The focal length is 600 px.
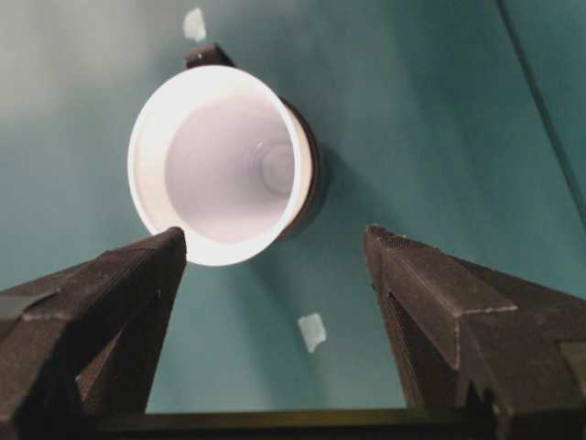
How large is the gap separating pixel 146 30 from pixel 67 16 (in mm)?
51

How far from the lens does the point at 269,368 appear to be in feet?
1.088

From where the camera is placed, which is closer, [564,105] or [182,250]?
[182,250]

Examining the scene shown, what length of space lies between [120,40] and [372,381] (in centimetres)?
24.2

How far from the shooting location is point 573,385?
7.0cm

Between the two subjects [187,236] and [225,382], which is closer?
[187,236]

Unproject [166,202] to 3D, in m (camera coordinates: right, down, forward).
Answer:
(-0.056, -0.012, 0.269)

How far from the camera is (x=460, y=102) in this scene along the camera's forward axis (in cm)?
31.6

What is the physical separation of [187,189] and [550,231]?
0.612ft

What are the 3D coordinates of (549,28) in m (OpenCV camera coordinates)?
(0.135, -0.104, 0.309)

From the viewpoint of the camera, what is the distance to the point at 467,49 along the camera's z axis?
31.5 centimetres

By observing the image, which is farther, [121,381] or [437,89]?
[437,89]

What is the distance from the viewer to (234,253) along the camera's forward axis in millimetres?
254

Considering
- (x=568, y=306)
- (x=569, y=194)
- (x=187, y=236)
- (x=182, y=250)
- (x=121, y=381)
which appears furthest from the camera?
(x=569, y=194)

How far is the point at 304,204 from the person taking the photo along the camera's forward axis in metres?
0.264

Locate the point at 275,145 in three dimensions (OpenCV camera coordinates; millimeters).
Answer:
(-8, -44, 315)

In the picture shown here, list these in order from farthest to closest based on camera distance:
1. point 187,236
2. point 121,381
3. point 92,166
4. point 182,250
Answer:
point 92,166 > point 187,236 > point 182,250 > point 121,381

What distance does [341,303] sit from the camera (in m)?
0.325

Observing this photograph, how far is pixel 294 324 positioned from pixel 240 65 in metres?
0.148

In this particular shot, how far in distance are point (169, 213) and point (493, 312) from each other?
201 mm

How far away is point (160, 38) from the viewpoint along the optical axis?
1.130 feet

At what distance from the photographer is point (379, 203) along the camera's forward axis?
0.323 metres

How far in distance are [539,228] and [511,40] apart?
10.0 cm
